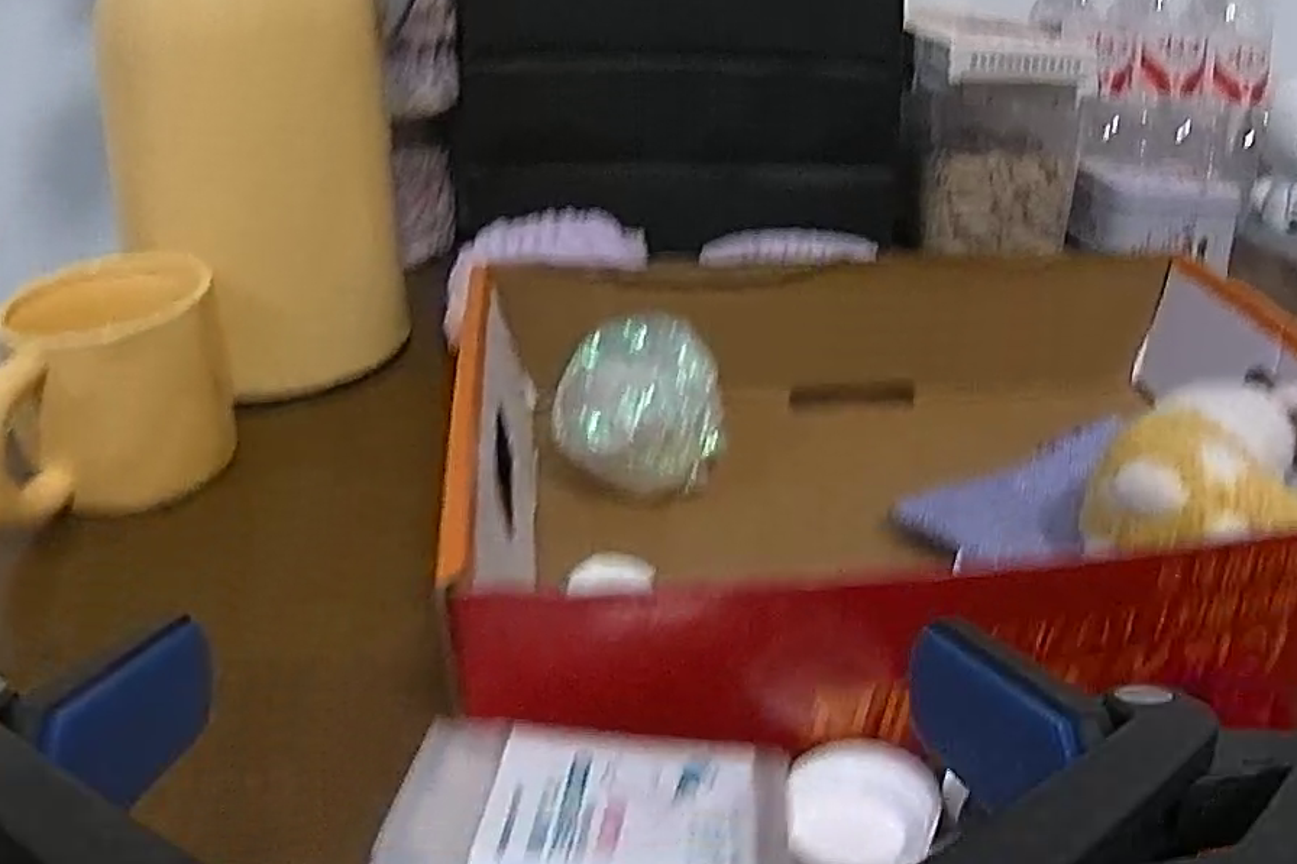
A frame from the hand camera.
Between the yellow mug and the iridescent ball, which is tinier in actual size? The iridescent ball
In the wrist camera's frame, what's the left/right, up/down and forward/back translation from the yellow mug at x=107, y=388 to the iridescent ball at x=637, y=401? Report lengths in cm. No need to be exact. 20 cm right / 0 cm down / 0 cm back
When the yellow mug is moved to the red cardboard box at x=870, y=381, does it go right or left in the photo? Right
